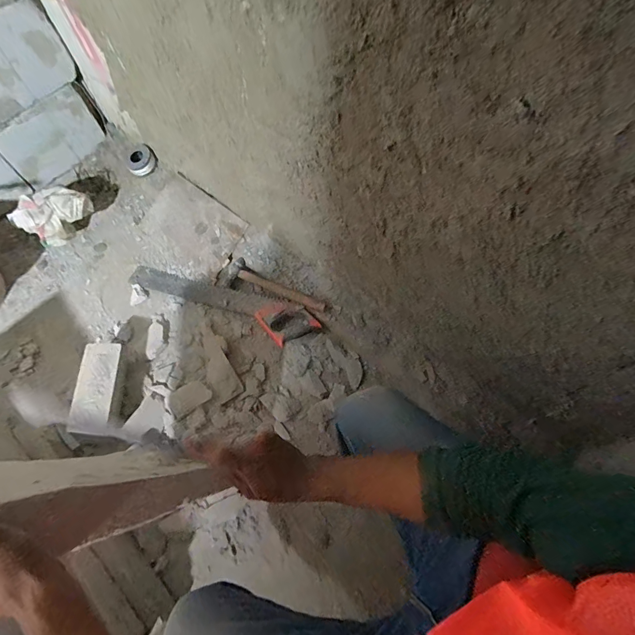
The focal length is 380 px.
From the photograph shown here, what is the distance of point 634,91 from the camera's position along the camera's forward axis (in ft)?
0.990

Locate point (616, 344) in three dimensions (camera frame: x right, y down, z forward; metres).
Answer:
(0.397, 0.036, 0.510)

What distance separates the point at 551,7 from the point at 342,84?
249mm

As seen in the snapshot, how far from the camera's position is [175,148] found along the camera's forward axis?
3.413ft

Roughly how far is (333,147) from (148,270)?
0.726m

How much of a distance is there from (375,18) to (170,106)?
0.641 meters

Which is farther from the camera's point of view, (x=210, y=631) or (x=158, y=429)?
(x=158, y=429)

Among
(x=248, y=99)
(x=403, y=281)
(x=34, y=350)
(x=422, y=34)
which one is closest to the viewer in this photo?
(x=422, y=34)

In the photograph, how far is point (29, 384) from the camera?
946 mm

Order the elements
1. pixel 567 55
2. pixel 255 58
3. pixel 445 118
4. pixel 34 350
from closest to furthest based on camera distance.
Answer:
pixel 567 55, pixel 445 118, pixel 255 58, pixel 34 350

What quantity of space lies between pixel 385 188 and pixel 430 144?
12.5cm

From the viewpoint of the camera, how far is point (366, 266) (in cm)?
81.2

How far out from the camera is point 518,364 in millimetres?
690

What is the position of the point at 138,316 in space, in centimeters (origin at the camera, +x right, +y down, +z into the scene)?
(-48.0, -0.3, 103.0)

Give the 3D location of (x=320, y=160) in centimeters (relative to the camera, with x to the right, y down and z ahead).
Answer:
(0.5, -26.3, 64.3)

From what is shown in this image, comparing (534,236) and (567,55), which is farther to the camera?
(534,236)

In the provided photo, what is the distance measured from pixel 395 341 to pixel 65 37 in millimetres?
1154

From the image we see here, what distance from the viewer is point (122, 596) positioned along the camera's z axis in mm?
683

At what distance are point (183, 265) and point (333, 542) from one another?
799 millimetres

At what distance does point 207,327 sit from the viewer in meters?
1.006

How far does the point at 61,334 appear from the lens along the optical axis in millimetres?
1021

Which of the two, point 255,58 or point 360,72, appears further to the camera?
point 255,58

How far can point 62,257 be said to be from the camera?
111.7cm
